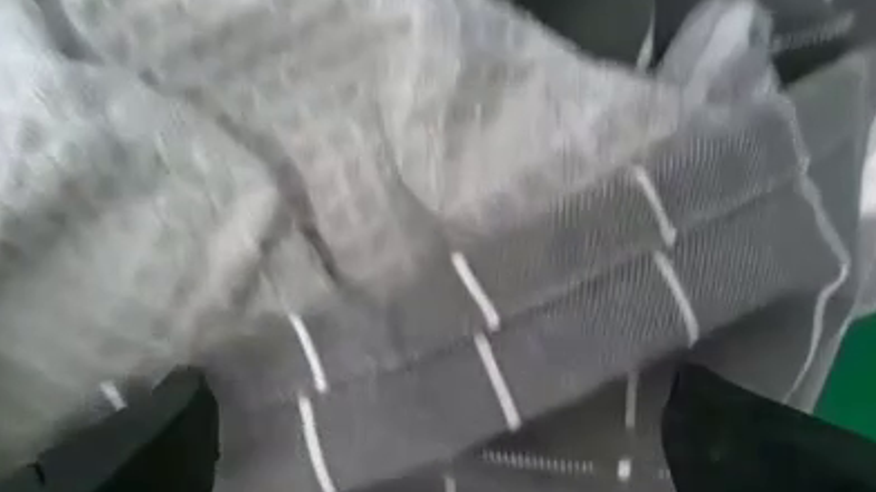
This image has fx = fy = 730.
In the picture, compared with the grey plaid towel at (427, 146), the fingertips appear lower.
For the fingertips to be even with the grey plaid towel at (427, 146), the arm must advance 1.1 in.
